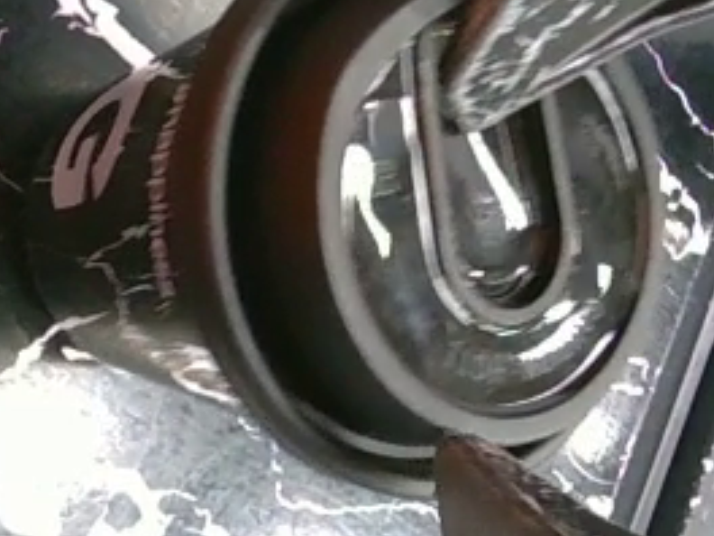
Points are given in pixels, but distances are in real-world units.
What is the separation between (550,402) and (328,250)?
47 mm

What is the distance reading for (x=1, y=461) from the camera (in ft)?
0.710

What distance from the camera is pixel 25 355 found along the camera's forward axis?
0.220m

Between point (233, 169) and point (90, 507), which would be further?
point (90, 507)

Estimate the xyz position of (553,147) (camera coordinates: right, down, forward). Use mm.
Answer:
(29, -18, 164)

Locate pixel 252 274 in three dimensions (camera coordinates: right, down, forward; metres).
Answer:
(-0.014, 0.001, 0.144)

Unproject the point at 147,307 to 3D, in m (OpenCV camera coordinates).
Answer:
(-0.033, 0.006, 0.165)

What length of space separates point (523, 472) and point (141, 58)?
0.152m

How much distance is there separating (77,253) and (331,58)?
0.073 metres

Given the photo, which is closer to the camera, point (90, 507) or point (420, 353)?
point (420, 353)

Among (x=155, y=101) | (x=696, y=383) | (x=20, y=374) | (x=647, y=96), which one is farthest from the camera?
(x=696, y=383)

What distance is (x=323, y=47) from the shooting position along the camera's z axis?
0.144 m

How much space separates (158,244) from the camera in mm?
154

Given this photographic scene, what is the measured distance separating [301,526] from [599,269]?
134 millimetres

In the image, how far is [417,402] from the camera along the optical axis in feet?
0.473

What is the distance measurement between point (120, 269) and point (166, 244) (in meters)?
0.025

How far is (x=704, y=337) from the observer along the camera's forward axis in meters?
0.408

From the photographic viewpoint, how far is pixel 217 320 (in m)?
0.142

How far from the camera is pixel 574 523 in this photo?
4.27 inches

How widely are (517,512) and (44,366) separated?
0.452 ft

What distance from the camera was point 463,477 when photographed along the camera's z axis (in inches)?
5.48

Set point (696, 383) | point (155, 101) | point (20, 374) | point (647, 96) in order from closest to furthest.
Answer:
point (155, 101), point (20, 374), point (647, 96), point (696, 383)

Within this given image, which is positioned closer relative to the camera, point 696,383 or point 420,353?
point 420,353
